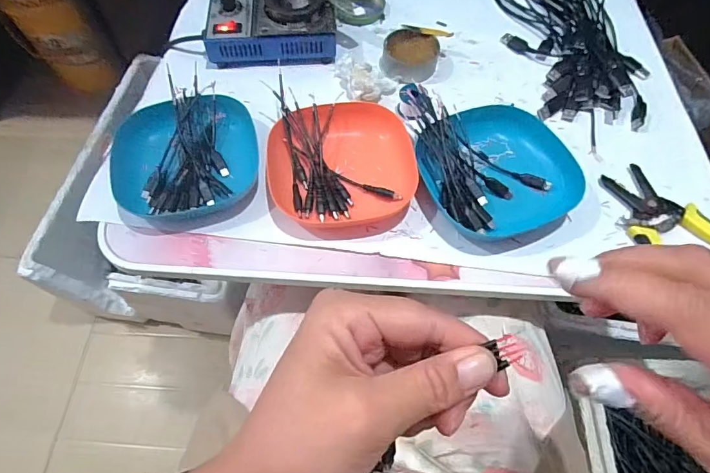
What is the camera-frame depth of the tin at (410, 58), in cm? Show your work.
Edge pixels: (382, 55), (440, 55)
Actual size across the view ≈ 6.8 cm
Size in the image = 440 - 382 = 58 px
Focal length ≈ 440 px
Distance from the camera = focal length · actual size / size in the image = 440 · 6.8 / 58 = 51.6 cm
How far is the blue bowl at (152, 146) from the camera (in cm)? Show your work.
Edge pixels: (109, 157), (259, 157)
Actual size across the view ≈ 14.8 cm
Size in the image = 259 - 109 = 150 px
Distance from the camera = focal length · actual size / size in the image = 440 · 14.8 / 150 = 43.4 cm
